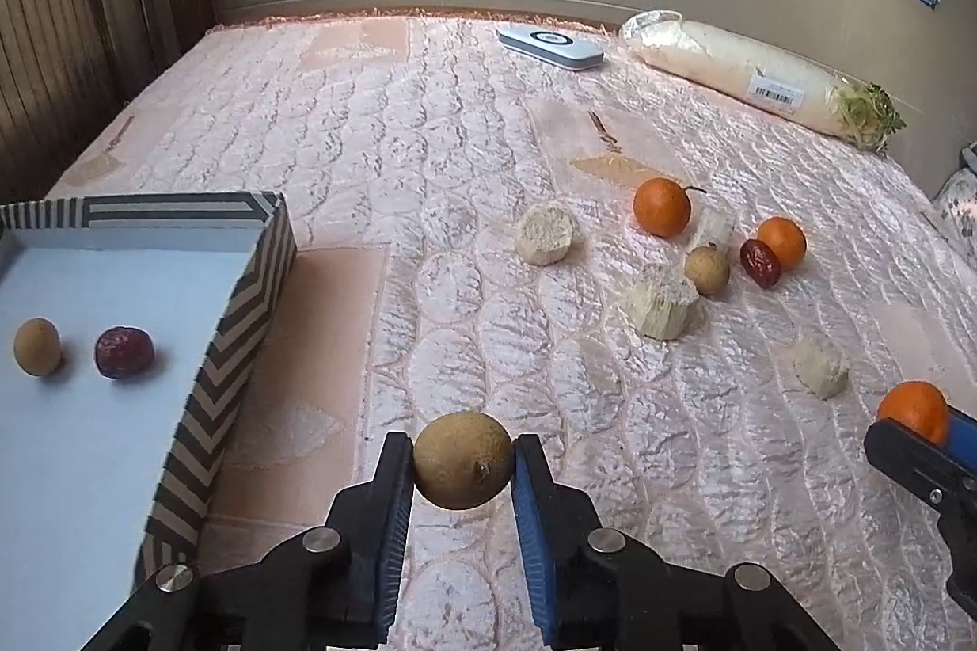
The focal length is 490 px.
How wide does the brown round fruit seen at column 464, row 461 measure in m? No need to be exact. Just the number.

0.02

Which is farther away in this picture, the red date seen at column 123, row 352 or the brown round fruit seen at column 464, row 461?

red date

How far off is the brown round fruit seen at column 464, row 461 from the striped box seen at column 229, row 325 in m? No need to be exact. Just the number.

0.10

